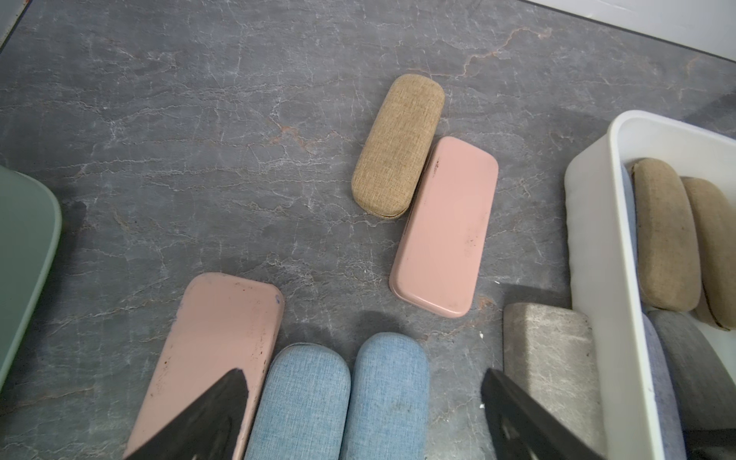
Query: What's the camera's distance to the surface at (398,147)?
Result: 24.4 centimeters
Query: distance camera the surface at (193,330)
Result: 17.9 centimeters
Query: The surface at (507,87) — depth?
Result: 34.0 centimeters
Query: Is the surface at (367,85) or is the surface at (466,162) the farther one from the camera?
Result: the surface at (367,85)
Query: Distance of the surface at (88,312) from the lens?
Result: 19.5 centimeters
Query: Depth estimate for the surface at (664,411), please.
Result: 21.0 centimeters
